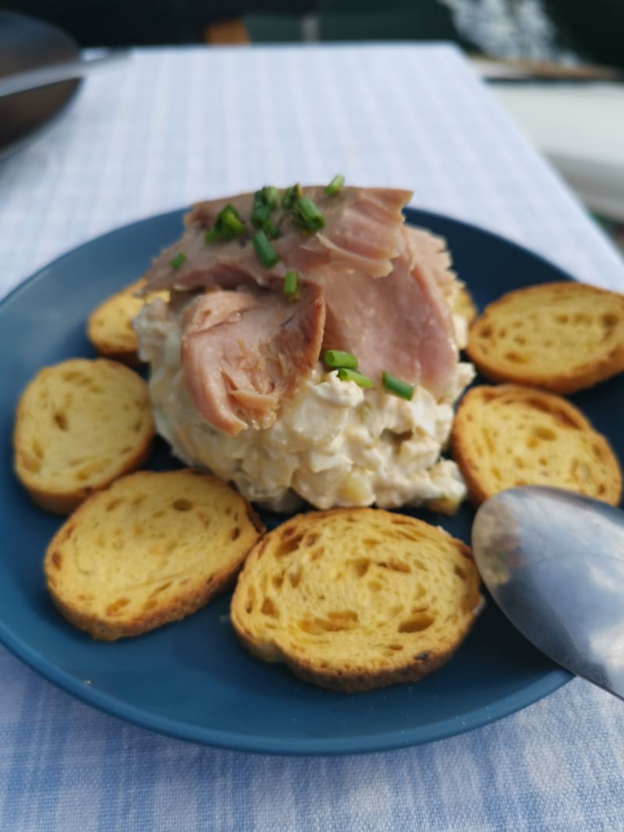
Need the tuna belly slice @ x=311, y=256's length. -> Approximately 8cm.
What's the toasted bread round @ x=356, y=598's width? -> Approximately 6cm.
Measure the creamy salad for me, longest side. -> Approximately 9cm.
